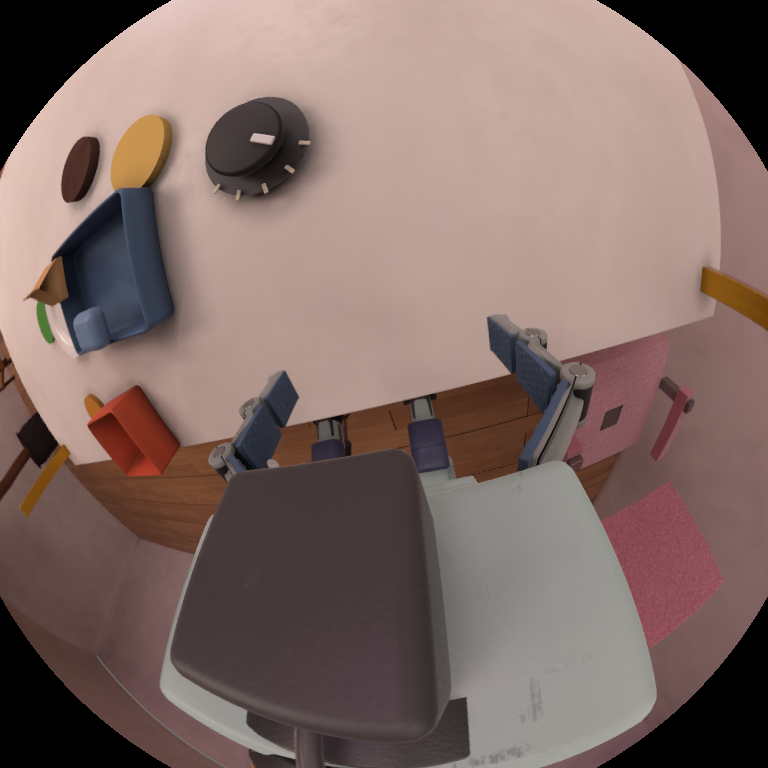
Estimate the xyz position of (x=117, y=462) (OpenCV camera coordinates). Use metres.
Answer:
(-0.497, 0.147, 0.297)

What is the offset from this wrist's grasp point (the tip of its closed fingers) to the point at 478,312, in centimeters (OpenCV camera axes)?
(9.1, -5.3, 7.0)

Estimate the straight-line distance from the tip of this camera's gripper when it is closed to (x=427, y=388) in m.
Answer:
0.128

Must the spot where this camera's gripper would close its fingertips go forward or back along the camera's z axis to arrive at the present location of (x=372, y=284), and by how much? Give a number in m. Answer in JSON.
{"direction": "forward", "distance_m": 0.056}

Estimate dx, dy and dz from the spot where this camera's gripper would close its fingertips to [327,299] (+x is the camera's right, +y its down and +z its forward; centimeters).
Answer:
(-5.4, -6.2, 6.3)

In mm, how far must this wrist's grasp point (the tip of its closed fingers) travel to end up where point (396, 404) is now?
1151

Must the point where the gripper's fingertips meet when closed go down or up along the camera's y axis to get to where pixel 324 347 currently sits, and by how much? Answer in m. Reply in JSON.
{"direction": "up", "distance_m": 0.020}

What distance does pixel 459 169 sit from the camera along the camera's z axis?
16.8 cm

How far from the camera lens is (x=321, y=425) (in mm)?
693

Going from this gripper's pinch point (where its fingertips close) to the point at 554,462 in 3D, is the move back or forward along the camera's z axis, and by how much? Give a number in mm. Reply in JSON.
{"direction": "back", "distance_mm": 126}

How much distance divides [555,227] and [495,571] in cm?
28.4

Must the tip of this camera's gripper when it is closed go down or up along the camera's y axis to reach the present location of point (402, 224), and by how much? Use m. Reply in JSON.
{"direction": "up", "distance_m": 0.120}

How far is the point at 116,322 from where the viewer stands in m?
0.224

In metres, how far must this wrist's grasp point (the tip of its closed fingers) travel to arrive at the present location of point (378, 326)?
0.088

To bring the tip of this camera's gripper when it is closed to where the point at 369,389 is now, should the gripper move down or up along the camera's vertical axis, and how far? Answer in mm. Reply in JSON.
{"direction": "down", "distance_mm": 23}

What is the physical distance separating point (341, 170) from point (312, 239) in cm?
6.8

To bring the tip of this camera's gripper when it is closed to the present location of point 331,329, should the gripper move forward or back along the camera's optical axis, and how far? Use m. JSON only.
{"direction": "forward", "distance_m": 0.080}

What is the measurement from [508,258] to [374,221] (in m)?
0.128

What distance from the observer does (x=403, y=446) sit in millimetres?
1476

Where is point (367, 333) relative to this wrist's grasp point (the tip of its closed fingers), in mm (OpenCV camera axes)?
(-18, -32, 82)
